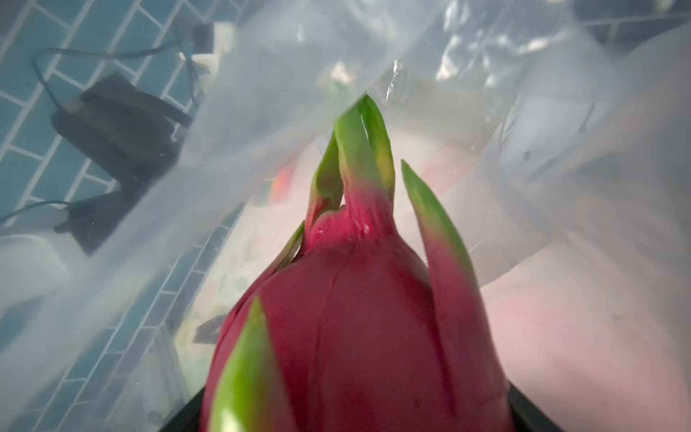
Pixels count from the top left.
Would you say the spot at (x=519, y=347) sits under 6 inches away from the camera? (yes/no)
no
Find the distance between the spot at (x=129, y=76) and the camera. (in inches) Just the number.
17.3
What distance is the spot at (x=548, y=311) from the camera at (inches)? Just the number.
8.9
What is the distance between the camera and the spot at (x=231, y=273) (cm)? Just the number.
51.9
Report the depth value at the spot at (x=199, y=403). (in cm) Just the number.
6.9
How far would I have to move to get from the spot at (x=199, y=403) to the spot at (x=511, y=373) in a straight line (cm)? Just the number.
26.3
